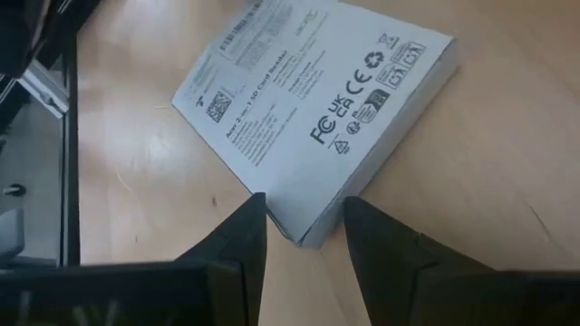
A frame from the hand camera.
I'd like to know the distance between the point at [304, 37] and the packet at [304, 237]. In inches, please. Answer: 3.3 inches
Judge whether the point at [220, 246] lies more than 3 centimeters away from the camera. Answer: Yes
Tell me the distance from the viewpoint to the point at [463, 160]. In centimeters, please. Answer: 9.0 centimeters
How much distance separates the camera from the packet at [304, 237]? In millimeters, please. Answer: 102 millimeters
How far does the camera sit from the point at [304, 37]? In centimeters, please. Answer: 12.5 centimeters
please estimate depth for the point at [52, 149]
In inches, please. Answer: 11.4 inches
